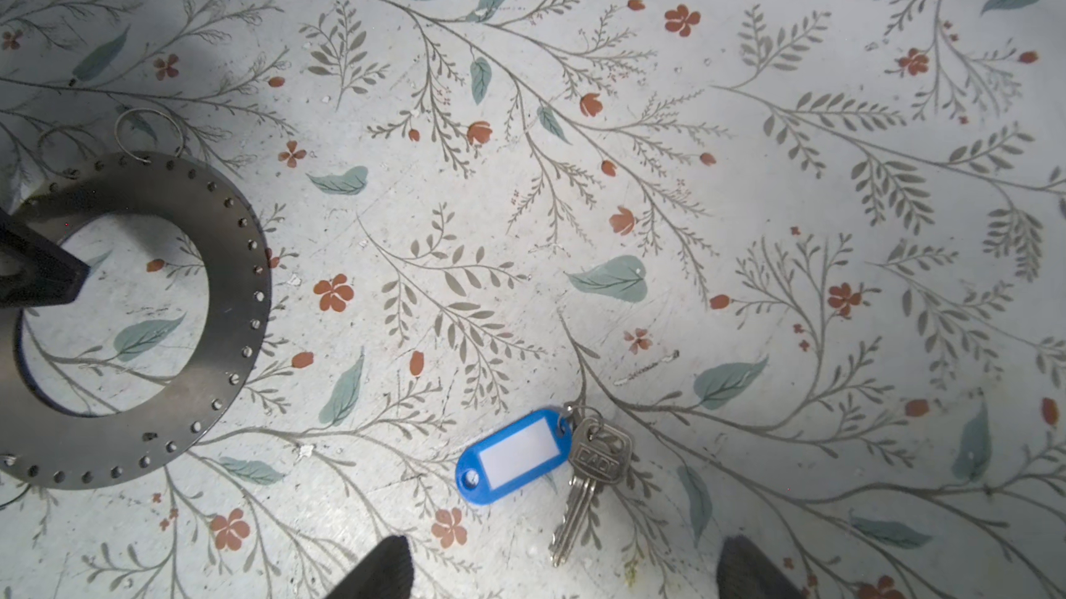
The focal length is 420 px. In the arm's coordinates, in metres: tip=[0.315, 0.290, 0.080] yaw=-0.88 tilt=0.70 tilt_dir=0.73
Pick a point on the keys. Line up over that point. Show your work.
Keys: at (595, 464)
Spot straight below the gripper: (568, 505)
Gap right in the picture: about 0.010 m
Gap up in the picture: about 0.014 m
Picture right, in the arm's axes = (cos(yaw), sin(yaw)) = (cos(-0.88), sin(-0.88)) = (0.637, -0.771)
Picture up, in the arm's axes = (-sin(yaw), cos(yaw)) = (0.771, 0.637)
Move = gap right * picture right + gap up * picture up = 0.010 * (0.637, -0.771) + 0.014 * (0.771, 0.637) = (0.017, 0.001) m
Target = tip + move = (0.315, 0.290) + (0.017, 0.001) = (0.332, 0.291) m
Length of the move = sqrt(0.017^2 + 0.001^2) = 0.017 m
Lined up already (within 0.02 m)? 0.017 < 0.02, so yes
